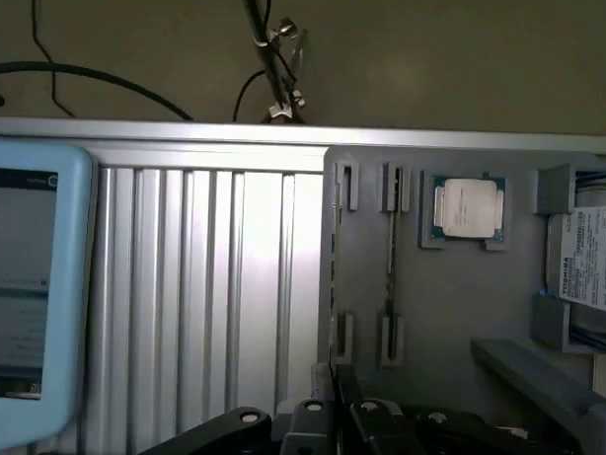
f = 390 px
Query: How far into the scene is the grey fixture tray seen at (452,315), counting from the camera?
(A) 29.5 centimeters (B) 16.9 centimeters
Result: (A) 29.5 centimeters
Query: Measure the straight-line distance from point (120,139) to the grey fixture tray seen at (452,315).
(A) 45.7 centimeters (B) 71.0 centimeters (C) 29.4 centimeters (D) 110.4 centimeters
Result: (C) 29.4 centimeters
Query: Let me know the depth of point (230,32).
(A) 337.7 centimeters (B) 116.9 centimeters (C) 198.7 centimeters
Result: (B) 116.9 centimeters
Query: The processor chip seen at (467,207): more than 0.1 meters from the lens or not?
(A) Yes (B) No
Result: (A) Yes
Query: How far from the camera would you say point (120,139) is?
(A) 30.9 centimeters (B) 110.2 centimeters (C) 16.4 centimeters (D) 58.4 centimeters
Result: (A) 30.9 centimeters
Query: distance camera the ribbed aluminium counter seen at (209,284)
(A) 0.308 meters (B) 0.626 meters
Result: (A) 0.308 meters
